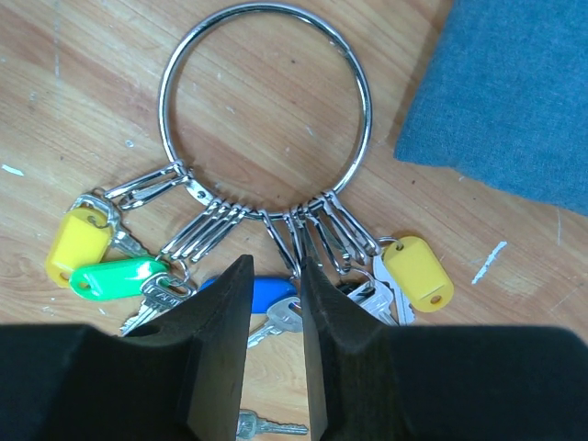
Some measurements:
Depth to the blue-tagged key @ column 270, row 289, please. 175 mm
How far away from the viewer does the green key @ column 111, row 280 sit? 170 mm
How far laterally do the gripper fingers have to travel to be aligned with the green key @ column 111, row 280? left 79 mm
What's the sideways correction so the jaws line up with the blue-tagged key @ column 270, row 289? left 4 mm
